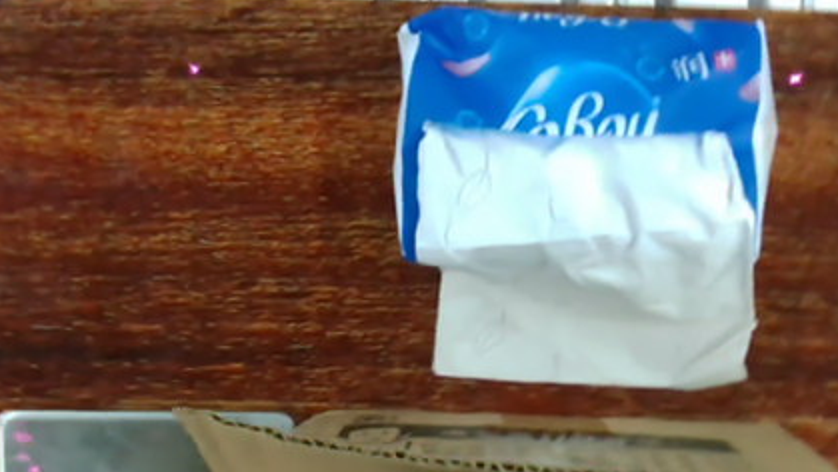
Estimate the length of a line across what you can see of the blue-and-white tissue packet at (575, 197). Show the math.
Real size ≈ 14.2 cm
Edges: (397, 190), (761, 206)
Size in the image = √((761 - 397)² + (206 - 190)²) = 364 px
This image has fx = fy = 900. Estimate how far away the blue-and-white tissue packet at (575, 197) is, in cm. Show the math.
Distance from the camera = focal length × real size / size in the image = 900 × 14.2 / 364 = 35.1 cm
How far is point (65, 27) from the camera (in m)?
0.40
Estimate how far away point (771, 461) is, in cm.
34.0
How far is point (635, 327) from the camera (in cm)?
39.8
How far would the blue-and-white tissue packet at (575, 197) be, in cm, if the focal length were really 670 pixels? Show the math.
Distance from the camera = focal length × real size / size in the image = 670 × 14.2 / 364 = 26.1 cm
